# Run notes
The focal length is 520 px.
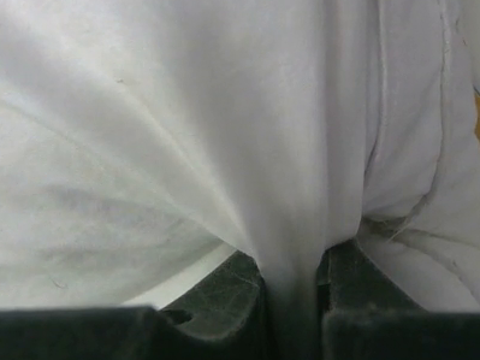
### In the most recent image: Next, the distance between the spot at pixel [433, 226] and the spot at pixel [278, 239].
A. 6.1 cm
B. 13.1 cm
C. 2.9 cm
A.

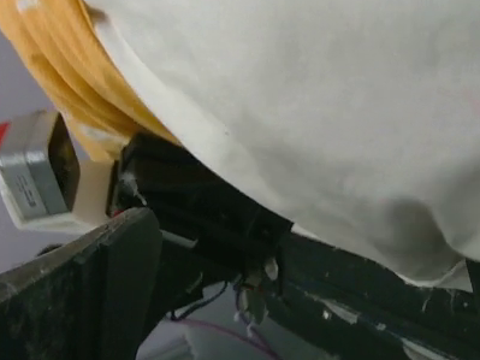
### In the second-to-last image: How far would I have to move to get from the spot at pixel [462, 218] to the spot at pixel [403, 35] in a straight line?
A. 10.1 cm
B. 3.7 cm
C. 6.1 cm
C.

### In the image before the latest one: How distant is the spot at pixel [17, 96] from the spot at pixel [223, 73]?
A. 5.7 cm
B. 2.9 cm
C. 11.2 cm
A.

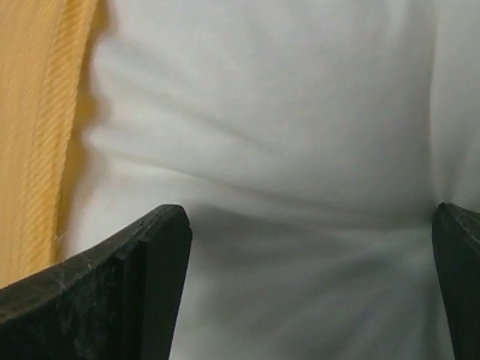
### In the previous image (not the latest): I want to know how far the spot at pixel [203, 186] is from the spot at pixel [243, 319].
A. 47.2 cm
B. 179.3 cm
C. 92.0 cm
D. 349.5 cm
A.

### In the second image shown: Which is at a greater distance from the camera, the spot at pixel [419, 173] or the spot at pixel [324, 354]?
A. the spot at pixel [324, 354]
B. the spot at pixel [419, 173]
A.

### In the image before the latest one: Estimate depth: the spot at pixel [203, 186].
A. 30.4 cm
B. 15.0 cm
A.

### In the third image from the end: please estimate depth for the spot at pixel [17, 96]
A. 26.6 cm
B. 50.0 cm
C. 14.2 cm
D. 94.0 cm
C.

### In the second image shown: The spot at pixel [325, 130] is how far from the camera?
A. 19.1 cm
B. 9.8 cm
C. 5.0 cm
B.

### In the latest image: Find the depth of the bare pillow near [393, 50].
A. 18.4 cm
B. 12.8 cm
B.

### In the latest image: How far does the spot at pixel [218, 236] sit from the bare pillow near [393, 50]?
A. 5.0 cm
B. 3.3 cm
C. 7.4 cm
C.

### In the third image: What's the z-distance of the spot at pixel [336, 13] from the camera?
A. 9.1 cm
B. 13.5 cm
B.

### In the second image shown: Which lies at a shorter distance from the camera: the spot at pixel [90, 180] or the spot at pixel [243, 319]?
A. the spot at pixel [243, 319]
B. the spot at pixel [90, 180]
B.

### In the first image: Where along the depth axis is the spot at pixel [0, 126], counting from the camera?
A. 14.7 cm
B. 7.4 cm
A.

